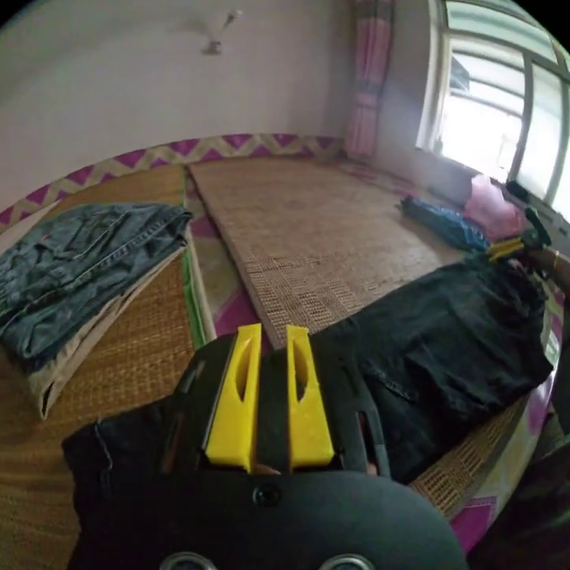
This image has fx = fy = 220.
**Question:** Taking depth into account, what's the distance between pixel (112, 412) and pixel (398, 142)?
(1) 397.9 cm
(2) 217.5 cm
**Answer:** 2

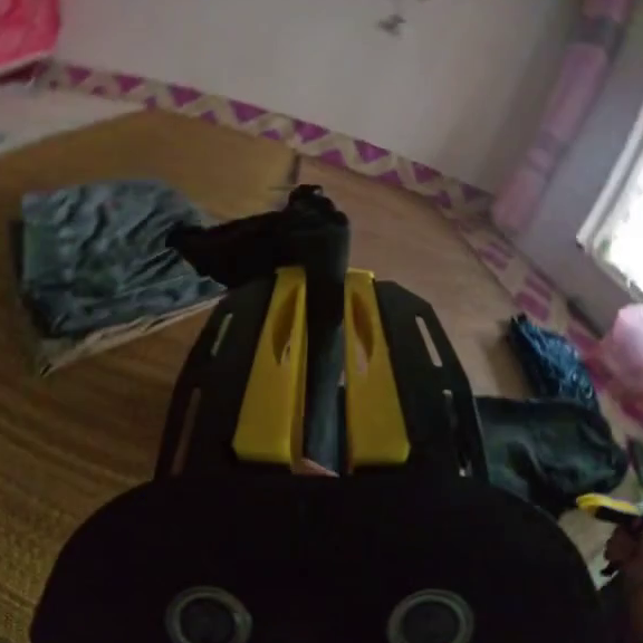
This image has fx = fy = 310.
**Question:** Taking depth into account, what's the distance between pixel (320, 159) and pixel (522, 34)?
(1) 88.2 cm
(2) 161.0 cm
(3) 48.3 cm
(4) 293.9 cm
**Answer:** 2

